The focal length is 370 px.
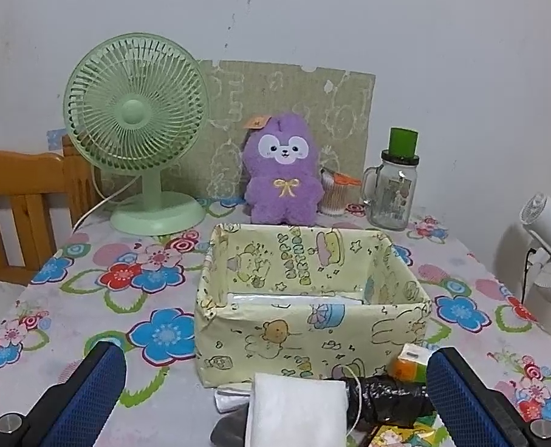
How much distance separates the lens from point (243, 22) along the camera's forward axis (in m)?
0.652

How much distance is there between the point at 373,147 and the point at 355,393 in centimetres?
61.5

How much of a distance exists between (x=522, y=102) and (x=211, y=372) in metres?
0.919

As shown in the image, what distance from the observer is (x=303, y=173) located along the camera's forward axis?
2.176 ft

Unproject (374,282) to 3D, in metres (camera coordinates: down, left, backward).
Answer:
(0.067, -0.113, -0.415)

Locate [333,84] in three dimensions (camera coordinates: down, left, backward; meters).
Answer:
(-0.284, -0.118, -0.717)

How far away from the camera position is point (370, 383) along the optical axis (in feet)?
0.857

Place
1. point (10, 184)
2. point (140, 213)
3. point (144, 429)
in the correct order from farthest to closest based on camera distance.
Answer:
point (10, 184), point (140, 213), point (144, 429)

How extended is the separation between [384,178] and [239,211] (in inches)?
11.18

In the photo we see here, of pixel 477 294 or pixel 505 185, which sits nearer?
pixel 477 294

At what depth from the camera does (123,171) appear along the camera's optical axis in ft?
1.787

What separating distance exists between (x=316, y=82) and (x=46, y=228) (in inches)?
26.43

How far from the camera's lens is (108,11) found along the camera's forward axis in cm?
60.8

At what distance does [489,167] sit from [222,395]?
830mm

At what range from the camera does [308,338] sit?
0.290m

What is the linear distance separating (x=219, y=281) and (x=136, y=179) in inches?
18.52

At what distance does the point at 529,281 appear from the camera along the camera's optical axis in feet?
2.532

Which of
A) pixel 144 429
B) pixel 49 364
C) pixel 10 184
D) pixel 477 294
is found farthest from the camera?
pixel 10 184

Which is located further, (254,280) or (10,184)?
(10,184)

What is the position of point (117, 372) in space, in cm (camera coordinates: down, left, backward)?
(4.5, 4.8, -10.0)

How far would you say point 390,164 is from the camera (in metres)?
0.656

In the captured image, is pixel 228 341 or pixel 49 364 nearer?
pixel 228 341

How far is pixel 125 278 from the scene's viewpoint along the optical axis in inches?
18.82
